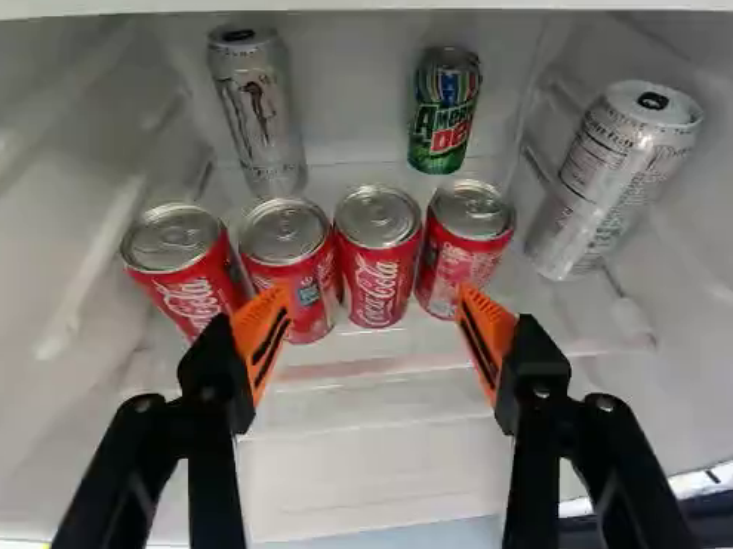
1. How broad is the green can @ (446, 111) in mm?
60
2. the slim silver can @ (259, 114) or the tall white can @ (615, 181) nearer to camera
tall white can
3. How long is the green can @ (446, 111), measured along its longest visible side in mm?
127
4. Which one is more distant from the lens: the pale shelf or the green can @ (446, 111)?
green can
